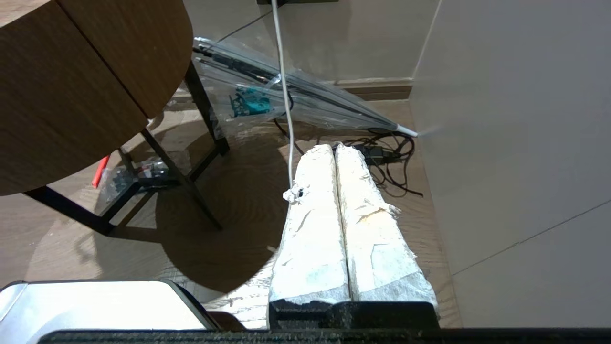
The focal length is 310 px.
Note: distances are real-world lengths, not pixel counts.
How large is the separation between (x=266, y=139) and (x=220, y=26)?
1.110ft

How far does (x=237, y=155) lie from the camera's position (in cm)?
90.7

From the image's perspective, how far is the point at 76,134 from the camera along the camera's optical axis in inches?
12.02

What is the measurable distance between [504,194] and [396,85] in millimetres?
501

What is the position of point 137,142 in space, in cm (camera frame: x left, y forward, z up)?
(48.7, 87.8, 8.8)

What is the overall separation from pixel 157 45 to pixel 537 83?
1.430ft

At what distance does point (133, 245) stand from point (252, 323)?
35.6 cm

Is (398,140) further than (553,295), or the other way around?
(398,140)

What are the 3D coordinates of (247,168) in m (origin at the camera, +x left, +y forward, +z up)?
(0.170, 0.880, 0.012)

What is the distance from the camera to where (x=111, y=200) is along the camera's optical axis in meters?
0.787

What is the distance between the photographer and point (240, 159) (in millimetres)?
900

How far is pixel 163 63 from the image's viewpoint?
0.350 m

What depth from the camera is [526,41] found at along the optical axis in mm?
372

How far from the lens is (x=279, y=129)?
0.958m

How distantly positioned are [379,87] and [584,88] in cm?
59.1

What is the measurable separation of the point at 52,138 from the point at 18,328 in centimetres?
32.4

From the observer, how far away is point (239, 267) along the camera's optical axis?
0.738m

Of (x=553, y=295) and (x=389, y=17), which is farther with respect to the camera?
(x=389, y=17)

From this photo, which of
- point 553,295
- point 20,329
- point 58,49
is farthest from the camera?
point 20,329

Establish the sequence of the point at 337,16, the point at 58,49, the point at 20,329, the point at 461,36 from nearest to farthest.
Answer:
1. the point at 58,49
2. the point at 20,329
3. the point at 461,36
4. the point at 337,16

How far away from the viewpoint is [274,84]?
0.754 metres

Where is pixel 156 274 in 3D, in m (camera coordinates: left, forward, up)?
(0.358, 0.729, -0.243)

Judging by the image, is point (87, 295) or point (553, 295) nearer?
point (553, 295)
